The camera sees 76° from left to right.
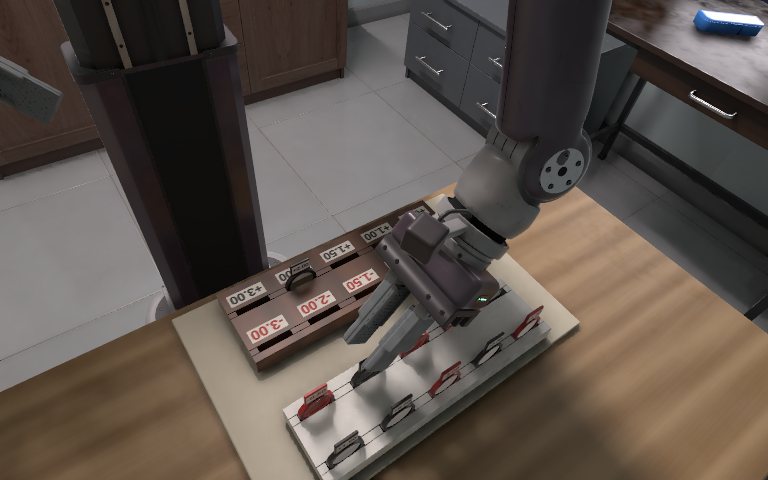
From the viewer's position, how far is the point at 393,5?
283.9 centimetres

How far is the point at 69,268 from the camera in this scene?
5.113 ft

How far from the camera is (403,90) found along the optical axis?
238.8 centimetres

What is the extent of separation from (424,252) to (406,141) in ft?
6.082

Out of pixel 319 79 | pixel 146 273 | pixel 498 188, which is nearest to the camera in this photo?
pixel 498 188

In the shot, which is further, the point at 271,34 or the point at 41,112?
the point at 271,34

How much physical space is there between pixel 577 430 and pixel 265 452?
317 mm

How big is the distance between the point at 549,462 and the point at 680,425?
158 mm

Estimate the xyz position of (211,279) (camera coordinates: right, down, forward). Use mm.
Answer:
(-406, 93, 1154)

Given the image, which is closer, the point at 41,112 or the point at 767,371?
the point at 41,112

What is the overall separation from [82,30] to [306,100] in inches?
64.46

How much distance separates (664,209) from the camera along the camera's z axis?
1.981 meters

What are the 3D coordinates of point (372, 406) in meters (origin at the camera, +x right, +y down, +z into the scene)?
(-0.011, 0.163, 0.481)

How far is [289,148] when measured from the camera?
203.2cm

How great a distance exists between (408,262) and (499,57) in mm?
1696

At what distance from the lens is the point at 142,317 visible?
1.467 m

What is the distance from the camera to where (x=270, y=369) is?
51.7 centimetres

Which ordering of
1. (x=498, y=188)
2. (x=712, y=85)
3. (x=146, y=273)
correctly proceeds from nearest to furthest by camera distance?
(x=498, y=188), (x=712, y=85), (x=146, y=273)

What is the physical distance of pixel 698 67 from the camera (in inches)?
47.44

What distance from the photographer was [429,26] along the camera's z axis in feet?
7.041

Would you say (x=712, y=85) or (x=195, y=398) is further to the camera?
(x=712, y=85)

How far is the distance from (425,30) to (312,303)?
75.98 inches

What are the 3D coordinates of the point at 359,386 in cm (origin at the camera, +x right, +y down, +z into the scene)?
(-2.5, 14.7, 49.3)
